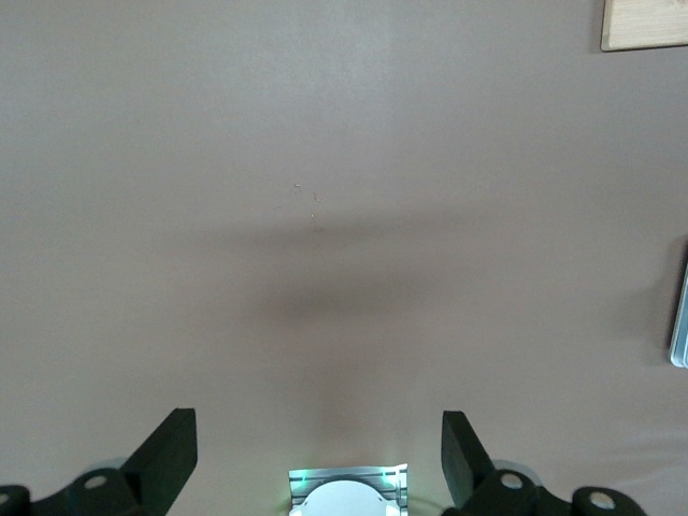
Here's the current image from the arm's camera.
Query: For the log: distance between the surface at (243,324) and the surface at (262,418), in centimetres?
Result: Approximately 16.4 cm
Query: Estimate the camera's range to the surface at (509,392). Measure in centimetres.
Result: Approximately 63.9 cm
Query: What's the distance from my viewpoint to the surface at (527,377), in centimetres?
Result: Approximately 63.2 cm
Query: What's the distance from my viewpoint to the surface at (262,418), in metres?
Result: Approximately 0.646 m
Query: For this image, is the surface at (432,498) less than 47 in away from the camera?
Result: Yes
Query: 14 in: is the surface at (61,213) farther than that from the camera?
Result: Yes
